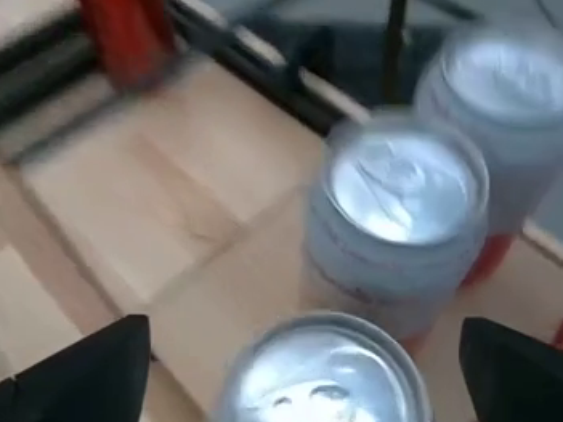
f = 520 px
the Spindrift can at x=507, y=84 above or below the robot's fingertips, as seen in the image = Above.
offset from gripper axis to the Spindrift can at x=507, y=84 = Right: 8.1 centimetres and up: 4.6 centimetres.
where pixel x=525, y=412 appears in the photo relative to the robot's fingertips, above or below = Below.
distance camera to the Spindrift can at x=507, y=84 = 19.1 centimetres.
